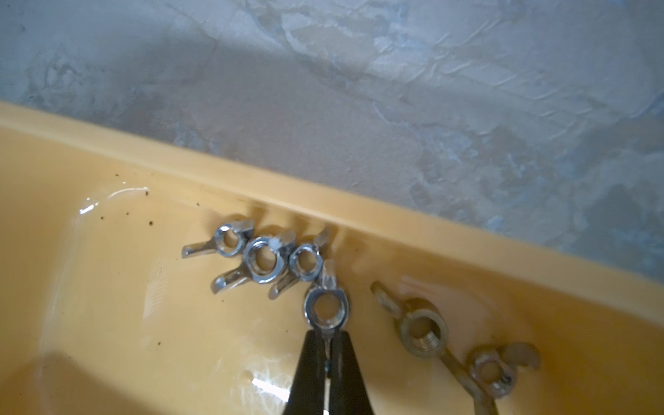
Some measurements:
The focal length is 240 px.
(1) camera to the silver wing nut seen at [326, 308] distance pls
I need it in m.
Solution: 0.107 meters
(2) Work out how far the spot at [366, 124] is from the camera's viewpoint. I need it in m.
Solution: 0.115 meters
(3) the depth at the spot at [211, 377]? I need it in m.
Solution: 0.117 meters
(4) Report the depth value at the spot at [322, 255]. I need it in m.
Solution: 0.108 meters
(5) Report the depth value at the spot at [212, 215]. I need it in m.
Solution: 0.121 meters
(6) The spot at [406, 8] further away than the spot at [86, 14]?
Solution: No
(7) Give me the depth of the spot at [50, 78]. I need it in m.
Solution: 0.144 meters
(8) How far is the silver wing nut seen at [326, 308] away from the spot at [50, 78]? I need it in m.
Solution: 0.208 meters
